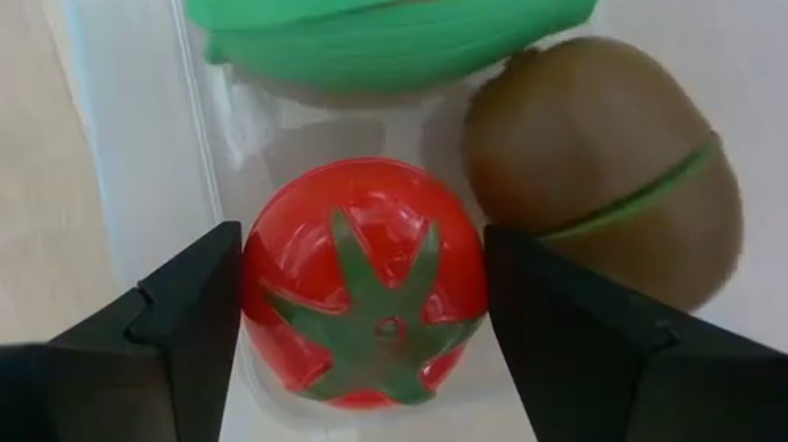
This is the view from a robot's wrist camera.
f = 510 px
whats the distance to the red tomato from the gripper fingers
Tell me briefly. It measures 0.016 meters.
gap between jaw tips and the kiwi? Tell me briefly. Around 0.048 meters to the kiwi.
